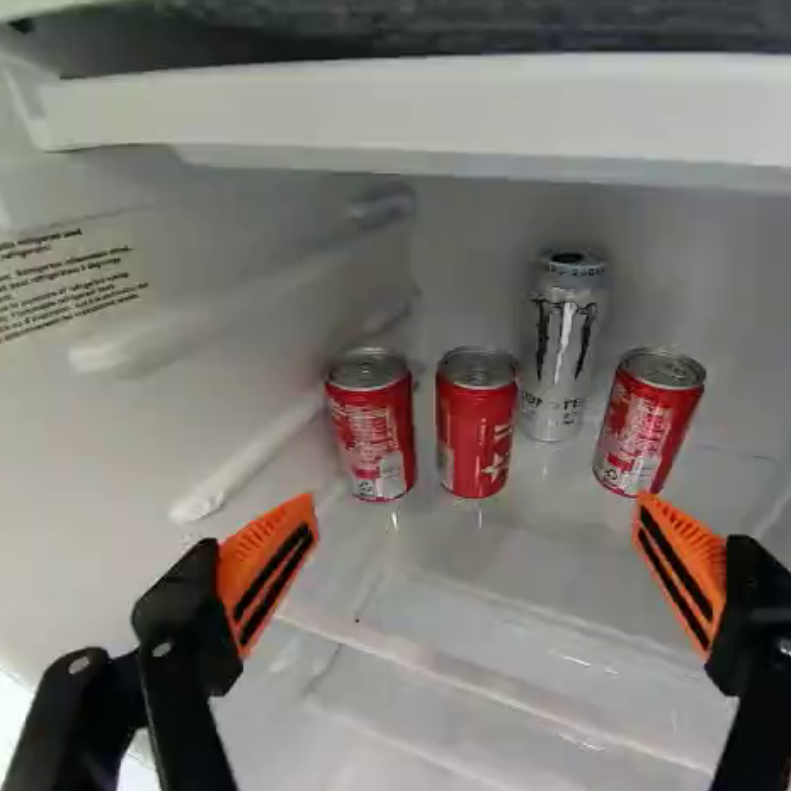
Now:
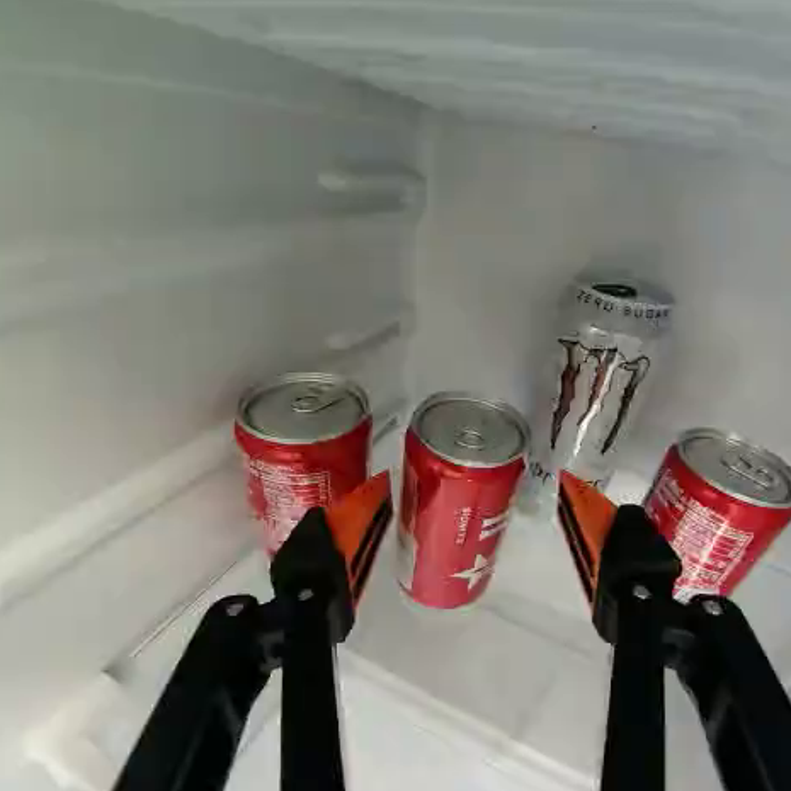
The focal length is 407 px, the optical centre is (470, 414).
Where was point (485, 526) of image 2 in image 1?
[497, 431]
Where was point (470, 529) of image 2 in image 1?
[487, 435]
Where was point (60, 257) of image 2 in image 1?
[229, 293]
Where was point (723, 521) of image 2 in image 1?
[655, 405]
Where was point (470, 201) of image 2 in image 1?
[452, 202]
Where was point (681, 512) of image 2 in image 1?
[627, 405]
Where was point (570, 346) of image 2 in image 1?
[540, 302]
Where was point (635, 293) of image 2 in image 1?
[581, 257]
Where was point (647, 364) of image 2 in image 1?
[596, 308]
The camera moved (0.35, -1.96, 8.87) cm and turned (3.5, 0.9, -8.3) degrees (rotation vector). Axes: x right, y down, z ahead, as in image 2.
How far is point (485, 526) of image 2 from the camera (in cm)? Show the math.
Match in image 1: (497, 431)
Lens distortion: small
Without the rotation = (497, 431) rotated by (-3.5, -0.9, 8.3) degrees = (486, 459)
Shift in y = 459 - 526 = -67 px
Pixels from centre = 459 - 414 = 45 px
Depth = (focal length × move down - pixels from centre × move ahead) / shift = (407 × (-1.96) - 45 × 8.87) / (-67) = (-797.72 - 399.15) / (-67) = -1196.87 / (-67) = 17.9 cm
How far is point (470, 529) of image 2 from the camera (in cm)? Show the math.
Match in image 1: (487, 435)
Lens distortion: small
Without the rotation = (487, 435) rotated by (-3.5, -0.9, 8.3) degrees = (476, 462)
Shift in y = 462 - 529 = -67 px
Pixels from centre = 462 - 414 = 48 px
Depth = (focal length × move down - pixels from centre × move ahead) / shift = (407 × (-1.96) - 48 × 8.87) / (-67) = (-797.72 - 425.76) / (-67) = -1223.48 / (-67) = 18.3 cm
